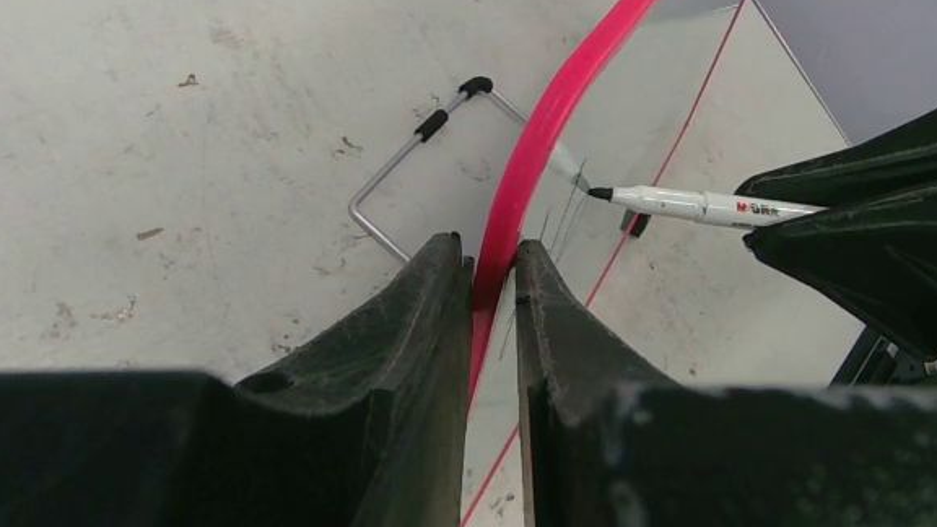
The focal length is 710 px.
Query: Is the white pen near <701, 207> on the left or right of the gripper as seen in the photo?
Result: Should be right.
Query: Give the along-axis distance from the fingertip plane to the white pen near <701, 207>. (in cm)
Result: About 4.7 centimetres along the axis.
